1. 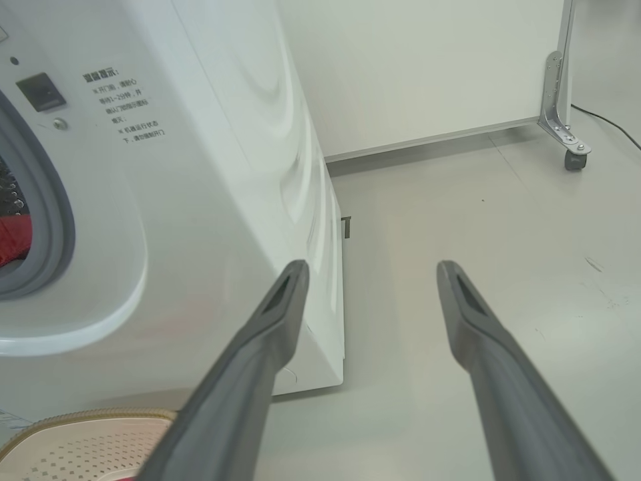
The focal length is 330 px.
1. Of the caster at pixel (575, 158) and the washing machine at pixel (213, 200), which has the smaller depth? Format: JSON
{"value": "washing machine"}
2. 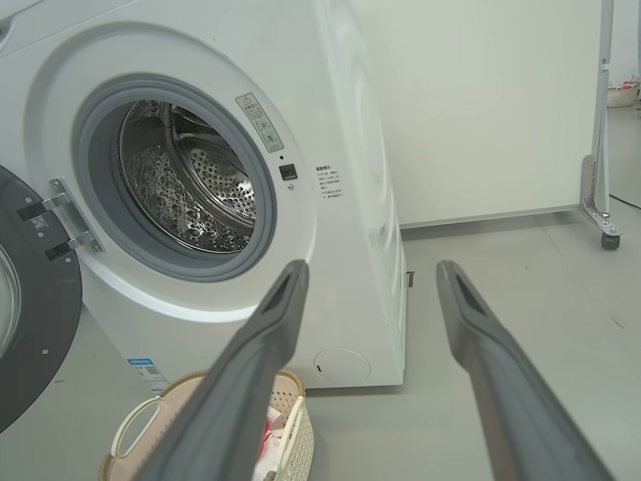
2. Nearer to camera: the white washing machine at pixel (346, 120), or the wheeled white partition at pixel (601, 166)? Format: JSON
{"value": "white washing machine"}
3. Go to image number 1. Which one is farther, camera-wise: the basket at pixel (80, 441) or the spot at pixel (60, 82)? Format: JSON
{"value": "basket at pixel (80, 441)"}
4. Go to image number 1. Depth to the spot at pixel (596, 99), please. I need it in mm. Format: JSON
{"value_mm": 894}
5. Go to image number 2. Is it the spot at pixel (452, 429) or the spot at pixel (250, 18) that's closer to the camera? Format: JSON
{"value": "spot at pixel (250, 18)"}
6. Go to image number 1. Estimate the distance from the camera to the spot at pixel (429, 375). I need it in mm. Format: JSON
{"value_mm": 465}
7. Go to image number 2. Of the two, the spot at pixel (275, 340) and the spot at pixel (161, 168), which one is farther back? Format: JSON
{"value": "spot at pixel (161, 168)"}
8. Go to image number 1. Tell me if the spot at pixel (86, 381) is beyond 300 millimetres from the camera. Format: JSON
{"value": true}
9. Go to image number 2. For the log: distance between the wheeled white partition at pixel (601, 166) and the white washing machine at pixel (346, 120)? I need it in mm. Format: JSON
{"value_mm": 880}
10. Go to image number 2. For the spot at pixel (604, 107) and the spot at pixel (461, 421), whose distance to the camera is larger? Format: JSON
{"value": "spot at pixel (604, 107)"}
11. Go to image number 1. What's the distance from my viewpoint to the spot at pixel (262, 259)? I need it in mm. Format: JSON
{"value_mm": 295}
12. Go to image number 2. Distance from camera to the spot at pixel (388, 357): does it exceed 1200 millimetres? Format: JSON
{"value": false}
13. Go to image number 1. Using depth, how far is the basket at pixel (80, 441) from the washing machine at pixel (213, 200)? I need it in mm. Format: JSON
{"value_mm": 396}
